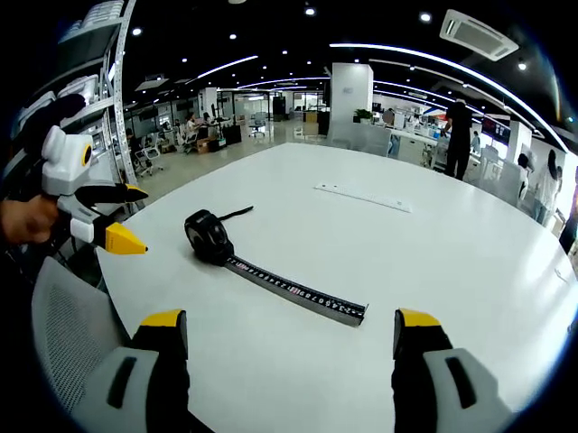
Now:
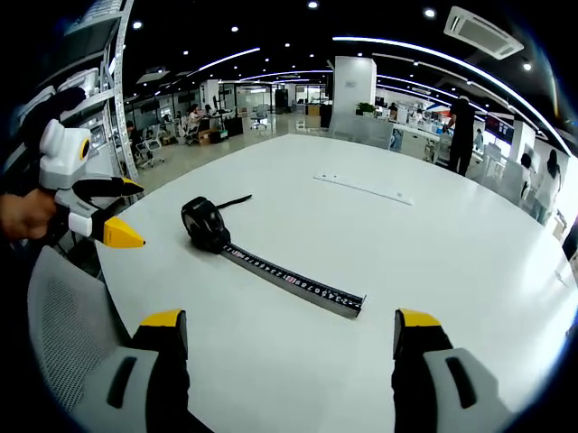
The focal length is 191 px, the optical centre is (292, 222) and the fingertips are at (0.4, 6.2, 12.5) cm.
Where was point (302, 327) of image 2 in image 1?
[306, 335]
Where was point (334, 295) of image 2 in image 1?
[338, 305]
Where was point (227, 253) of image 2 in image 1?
[231, 265]
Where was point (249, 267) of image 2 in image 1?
[254, 279]
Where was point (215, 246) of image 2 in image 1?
[219, 259]
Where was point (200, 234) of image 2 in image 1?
[203, 247]
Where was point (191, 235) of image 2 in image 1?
[194, 248]
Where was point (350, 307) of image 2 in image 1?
[353, 315]
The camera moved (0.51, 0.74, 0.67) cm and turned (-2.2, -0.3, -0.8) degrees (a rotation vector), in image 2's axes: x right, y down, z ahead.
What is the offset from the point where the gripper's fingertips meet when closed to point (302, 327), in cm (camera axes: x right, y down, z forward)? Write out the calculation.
Same point in image 1: (306, 335)
Lens distortion: too large to triangulate
Depth by eye ≈ 20.6 cm
Right of the camera ≈ 1.1 cm
Down from the camera ≈ 12.6 cm
Offset = (right, down, depth) − fingertips = (1.1, 12.6, 20.6) − (0.4, 6.2, 12.5) = (0.7, 6.4, 8.1) cm
Between the fingers? no
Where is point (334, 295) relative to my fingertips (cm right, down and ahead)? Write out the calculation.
Same point in image 1: (338, 305)
Lens distortion: small
Without the rotation = (338, 305) rotated by (2.2, 0.3, 0.8) degrees = (337, 297)
Parallax in x = 337 − 334 = 3 px, too small to triangulate
Depth by eye ≈ 22.6 cm
Right of the camera ≈ 5.3 cm
Down from the camera ≈ 9.2 cm
Offset = (right, down, depth) − fingertips = (5.3, 9.2, 22.6) − (0.4, 6.2, 12.5) = (4.9, 3.0, 10.1) cm
Between the fingers? no
